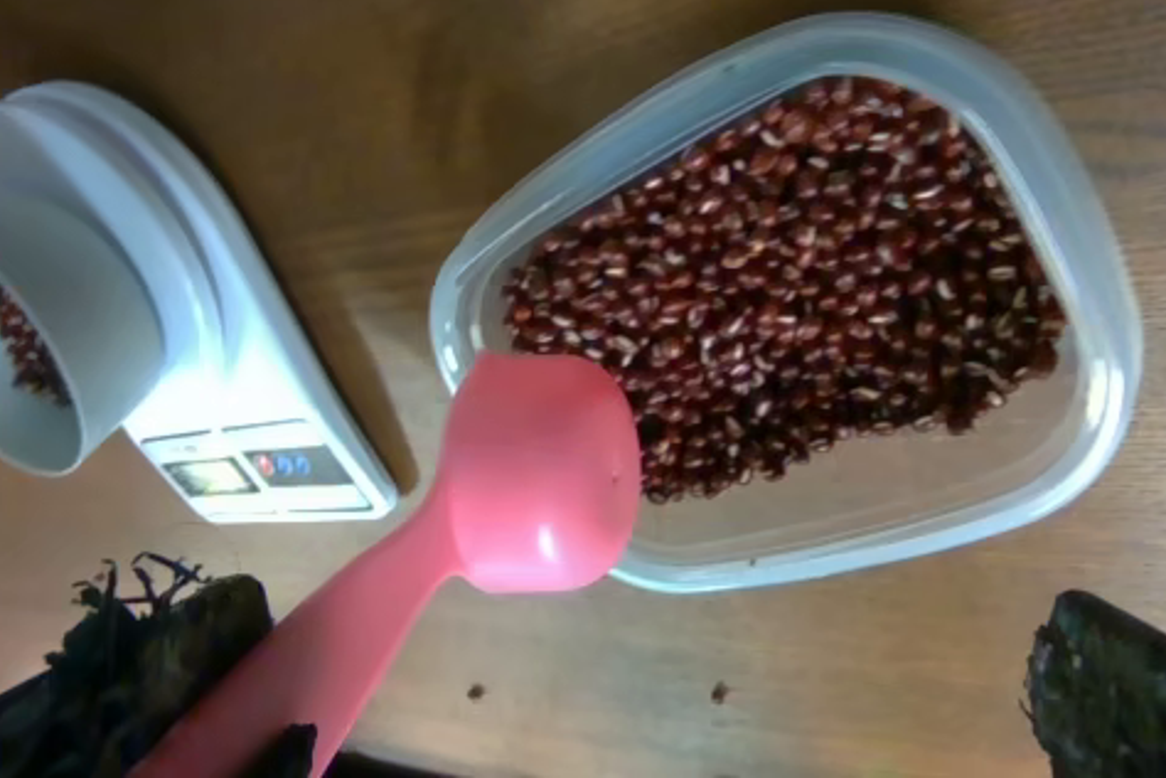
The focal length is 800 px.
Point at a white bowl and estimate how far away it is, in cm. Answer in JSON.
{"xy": [62, 272], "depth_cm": 29.1}
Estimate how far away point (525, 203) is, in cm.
18.5
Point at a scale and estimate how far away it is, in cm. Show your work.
Position in the image: (242, 429)
Opposite edges: (19, 92), (322, 520)
Span in the image = √((322 - 19)² + (520 - 92)²) = 524 px
Real span ≈ 22.1 cm
Depth = focal length · real span / span in the image = 800 · 22.1 / 524 = 33.7 cm
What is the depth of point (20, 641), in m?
0.721
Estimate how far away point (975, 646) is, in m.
0.285
